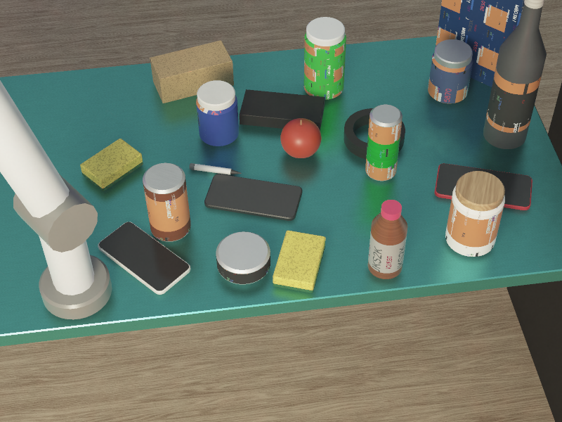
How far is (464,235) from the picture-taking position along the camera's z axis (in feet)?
5.030

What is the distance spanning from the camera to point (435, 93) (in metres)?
1.800

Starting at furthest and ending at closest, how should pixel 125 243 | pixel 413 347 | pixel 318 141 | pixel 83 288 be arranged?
pixel 413 347
pixel 318 141
pixel 125 243
pixel 83 288

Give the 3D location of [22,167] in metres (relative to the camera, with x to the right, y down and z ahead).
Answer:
(-0.328, -0.056, 1.251)

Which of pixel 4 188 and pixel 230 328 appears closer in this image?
pixel 4 188

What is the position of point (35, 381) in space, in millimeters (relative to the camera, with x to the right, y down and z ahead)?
(-612, 425, 2458)

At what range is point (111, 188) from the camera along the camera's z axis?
167.6 centimetres

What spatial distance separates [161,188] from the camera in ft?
4.946

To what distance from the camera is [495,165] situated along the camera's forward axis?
1704mm

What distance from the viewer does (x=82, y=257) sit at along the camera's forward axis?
1440mm

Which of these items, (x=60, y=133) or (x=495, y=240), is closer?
(x=495, y=240)

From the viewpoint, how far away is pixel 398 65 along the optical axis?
74.14 inches

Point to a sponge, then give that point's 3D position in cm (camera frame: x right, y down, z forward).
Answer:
(112,164), at (-28.7, -7.8, 167.6)

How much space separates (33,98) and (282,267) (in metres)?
0.624

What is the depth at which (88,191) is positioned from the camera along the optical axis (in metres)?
1.671

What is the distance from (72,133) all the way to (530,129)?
82.0 cm

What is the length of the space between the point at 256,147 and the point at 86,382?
0.999 metres

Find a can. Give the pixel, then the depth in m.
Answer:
(243, 257), 1.528 m

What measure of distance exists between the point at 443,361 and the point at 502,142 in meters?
0.915
